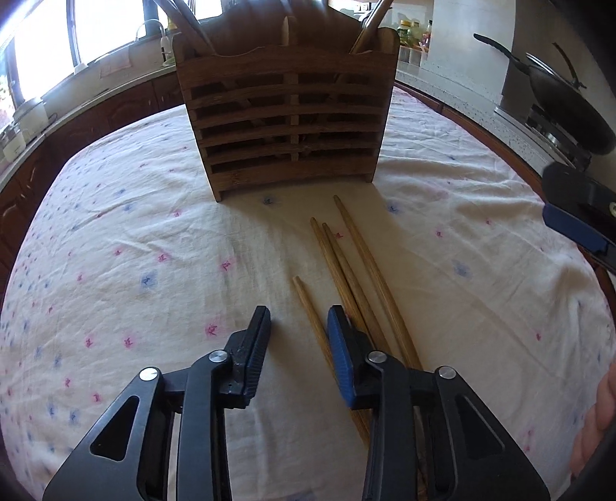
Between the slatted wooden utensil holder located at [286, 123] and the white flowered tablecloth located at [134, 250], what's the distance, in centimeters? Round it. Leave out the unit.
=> 15
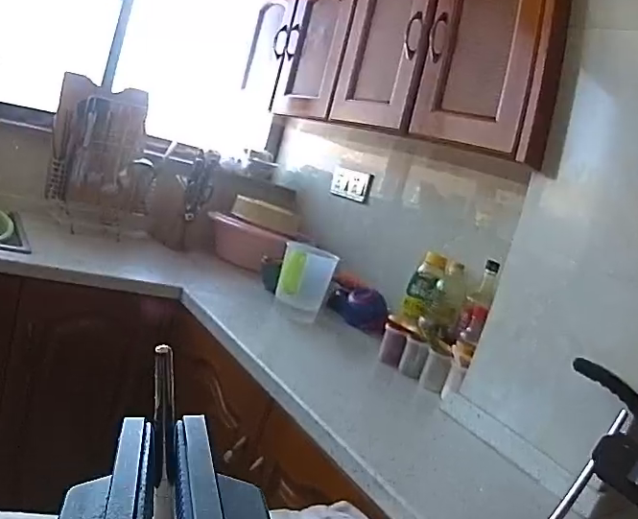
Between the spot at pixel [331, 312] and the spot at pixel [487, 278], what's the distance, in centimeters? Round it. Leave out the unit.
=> 44
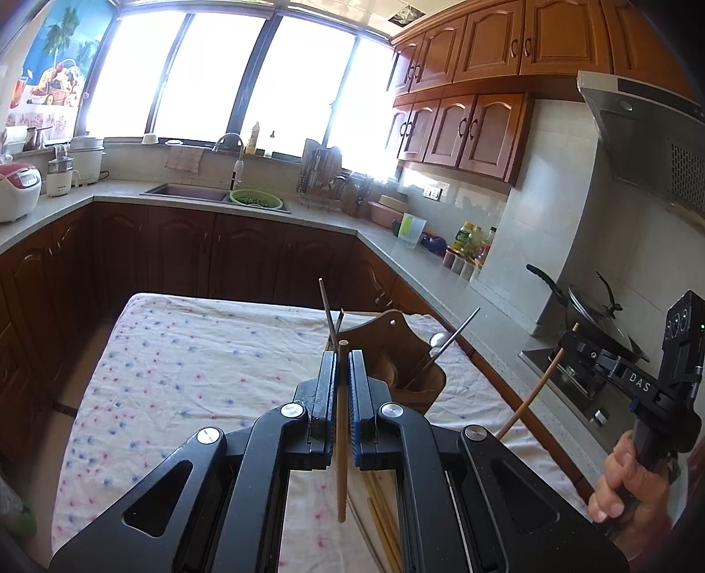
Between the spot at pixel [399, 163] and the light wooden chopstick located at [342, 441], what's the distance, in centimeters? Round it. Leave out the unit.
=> 223
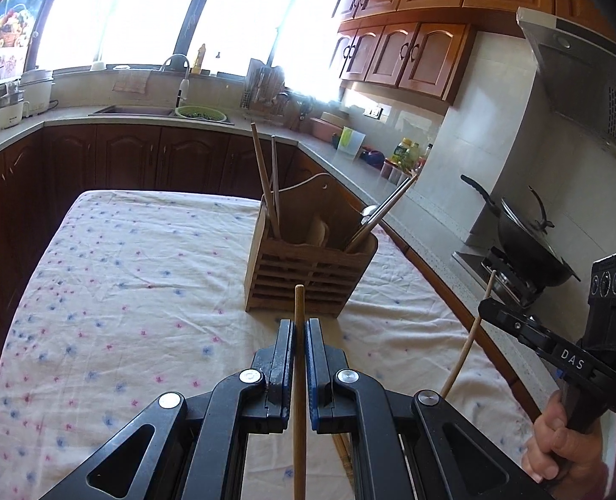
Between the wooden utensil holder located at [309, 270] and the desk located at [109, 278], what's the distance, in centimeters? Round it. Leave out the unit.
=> 28
